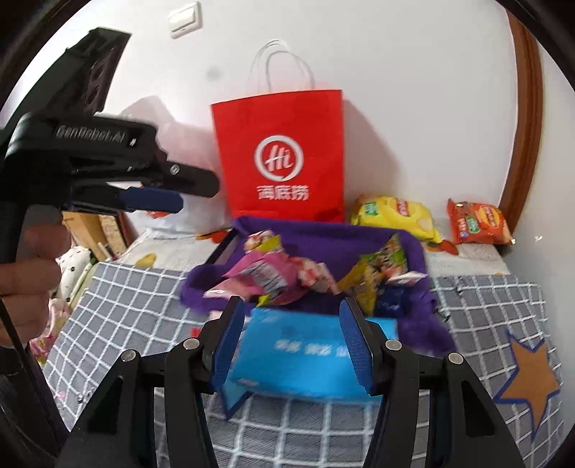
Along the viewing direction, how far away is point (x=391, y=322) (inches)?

8.0 inches

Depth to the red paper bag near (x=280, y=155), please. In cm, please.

35.9 centimeters

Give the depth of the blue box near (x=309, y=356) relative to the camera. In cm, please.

18.2 centimeters

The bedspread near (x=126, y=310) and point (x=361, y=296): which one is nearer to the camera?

point (x=361, y=296)

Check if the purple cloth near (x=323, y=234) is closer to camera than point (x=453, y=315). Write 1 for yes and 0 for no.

0

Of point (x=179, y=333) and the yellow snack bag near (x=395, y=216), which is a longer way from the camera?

the yellow snack bag near (x=395, y=216)

